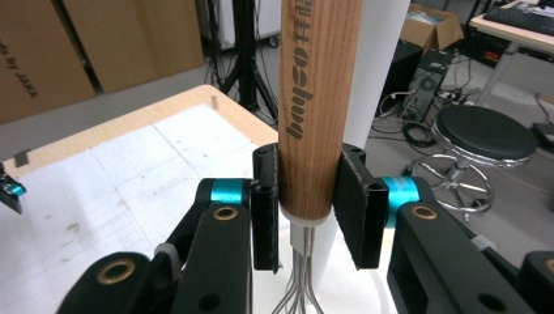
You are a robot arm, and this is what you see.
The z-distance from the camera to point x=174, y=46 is 2.00 m.
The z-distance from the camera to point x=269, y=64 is 2.34 m.
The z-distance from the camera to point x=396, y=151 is 1.57 m.
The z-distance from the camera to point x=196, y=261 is 0.05 m.
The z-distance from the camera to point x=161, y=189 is 0.50 m.
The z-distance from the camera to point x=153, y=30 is 1.85 m.
